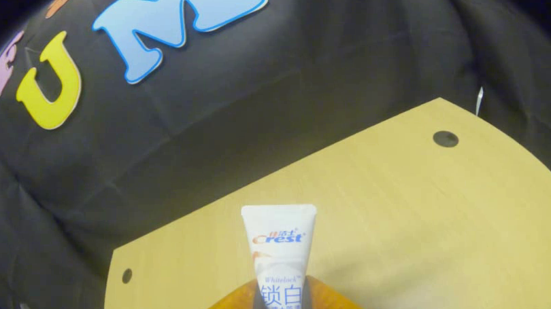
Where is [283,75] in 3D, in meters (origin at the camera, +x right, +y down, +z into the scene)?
(0.015, -0.182, 0.415)

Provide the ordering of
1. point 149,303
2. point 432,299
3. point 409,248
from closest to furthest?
point 432,299 → point 409,248 → point 149,303

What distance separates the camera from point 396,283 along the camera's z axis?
8.02 inches

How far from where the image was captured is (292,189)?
0.438 meters

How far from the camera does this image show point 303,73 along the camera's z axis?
420mm

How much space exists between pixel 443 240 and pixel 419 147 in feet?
0.753

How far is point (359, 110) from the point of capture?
1.586ft

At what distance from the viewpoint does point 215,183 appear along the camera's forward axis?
20.49 inches

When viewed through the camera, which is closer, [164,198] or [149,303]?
[149,303]

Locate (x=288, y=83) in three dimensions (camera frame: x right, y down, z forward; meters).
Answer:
(0.026, -0.165, 0.426)

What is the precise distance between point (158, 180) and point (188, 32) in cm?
39.9

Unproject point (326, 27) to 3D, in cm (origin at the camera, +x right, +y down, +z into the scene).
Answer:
(10.2, -31.0, 37.9)

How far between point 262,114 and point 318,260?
334 millimetres

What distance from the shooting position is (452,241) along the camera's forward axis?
209 mm

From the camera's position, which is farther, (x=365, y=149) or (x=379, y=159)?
(x=365, y=149)

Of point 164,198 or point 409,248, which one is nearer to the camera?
point 409,248

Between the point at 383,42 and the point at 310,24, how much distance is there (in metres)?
0.184

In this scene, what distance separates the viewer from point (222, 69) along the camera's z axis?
0.394 meters

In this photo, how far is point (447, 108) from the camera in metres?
0.432

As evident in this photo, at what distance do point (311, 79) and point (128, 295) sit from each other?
0.731 m

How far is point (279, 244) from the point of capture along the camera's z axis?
11.4 centimetres

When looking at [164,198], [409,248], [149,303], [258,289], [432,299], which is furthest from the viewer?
[164,198]

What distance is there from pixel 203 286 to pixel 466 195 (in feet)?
1.631
